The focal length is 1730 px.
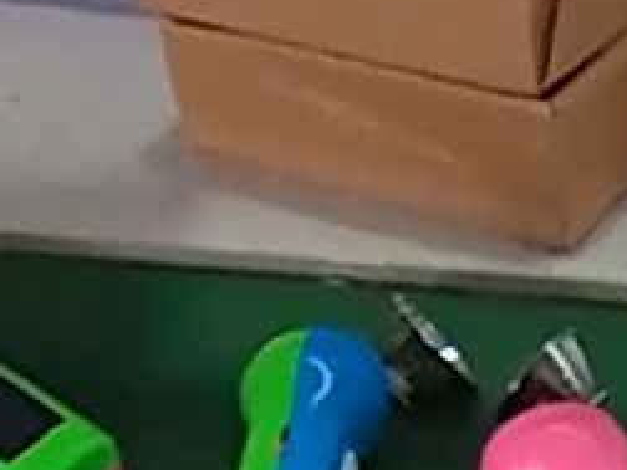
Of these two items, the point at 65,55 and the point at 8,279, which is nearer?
the point at 8,279

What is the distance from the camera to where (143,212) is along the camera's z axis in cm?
79.6

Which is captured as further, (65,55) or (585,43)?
(65,55)

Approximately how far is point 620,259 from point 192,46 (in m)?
0.23

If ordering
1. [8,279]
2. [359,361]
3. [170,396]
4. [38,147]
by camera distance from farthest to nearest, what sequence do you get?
[38,147], [8,279], [170,396], [359,361]

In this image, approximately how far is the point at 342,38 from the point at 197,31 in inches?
3.25

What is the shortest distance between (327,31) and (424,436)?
0.18 meters

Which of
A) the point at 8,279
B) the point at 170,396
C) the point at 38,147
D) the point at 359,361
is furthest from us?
the point at 38,147

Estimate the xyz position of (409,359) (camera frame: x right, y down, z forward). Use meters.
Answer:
(0.036, 0.047, 0.650)

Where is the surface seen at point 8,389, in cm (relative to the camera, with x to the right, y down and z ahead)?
(-11.6, 5.9, 68.6)

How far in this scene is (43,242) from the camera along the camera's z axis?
2.584 feet

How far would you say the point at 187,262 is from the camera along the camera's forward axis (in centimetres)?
76.9

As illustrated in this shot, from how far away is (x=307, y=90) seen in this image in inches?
30.12

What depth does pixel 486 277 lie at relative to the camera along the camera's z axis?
2.299ft

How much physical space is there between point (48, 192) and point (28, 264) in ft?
0.15

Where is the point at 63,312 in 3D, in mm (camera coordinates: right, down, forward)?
(-107, 33, 767)

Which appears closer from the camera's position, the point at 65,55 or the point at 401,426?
the point at 401,426

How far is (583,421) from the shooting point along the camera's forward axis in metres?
0.57

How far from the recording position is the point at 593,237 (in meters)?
0.71

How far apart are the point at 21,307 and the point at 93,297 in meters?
0.03

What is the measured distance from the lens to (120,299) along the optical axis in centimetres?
76.5

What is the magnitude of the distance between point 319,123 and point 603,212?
0.14 meters

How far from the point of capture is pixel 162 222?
792 mm
